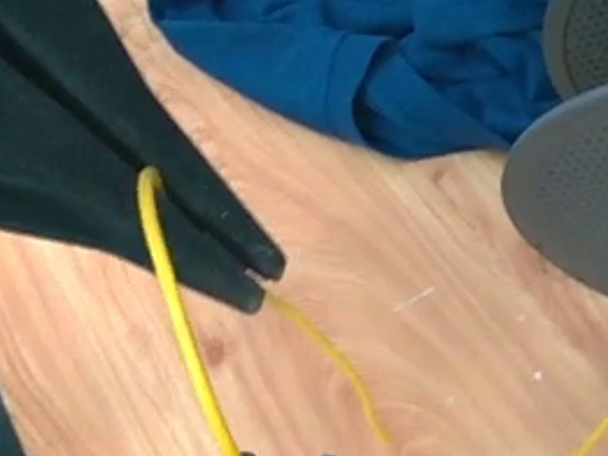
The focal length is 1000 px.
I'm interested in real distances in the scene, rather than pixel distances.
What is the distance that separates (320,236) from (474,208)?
0.079 metres

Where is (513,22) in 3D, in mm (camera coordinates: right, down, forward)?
(96, -93, 472)

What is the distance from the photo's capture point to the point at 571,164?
321mm

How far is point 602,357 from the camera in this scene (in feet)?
1.418

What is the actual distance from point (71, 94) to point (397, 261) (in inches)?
14.31

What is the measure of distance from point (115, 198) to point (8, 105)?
2.1cm

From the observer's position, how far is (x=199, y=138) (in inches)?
22.42

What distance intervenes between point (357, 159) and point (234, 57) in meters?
0.092

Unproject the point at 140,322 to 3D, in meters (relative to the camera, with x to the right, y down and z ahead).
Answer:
(-0.086, 0.051, 0.529)

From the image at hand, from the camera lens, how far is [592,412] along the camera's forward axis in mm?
423

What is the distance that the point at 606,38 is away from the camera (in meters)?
0.366

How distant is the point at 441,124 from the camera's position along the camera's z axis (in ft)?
1.610

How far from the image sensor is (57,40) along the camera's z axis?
0.133 metres

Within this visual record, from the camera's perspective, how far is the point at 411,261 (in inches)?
19.19

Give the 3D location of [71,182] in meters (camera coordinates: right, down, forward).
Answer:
(-0.032, -0.006, 0.140)

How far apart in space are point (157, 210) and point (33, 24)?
0.031m

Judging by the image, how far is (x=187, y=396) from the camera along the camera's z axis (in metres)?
0.499

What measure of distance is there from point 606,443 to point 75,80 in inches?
13.37
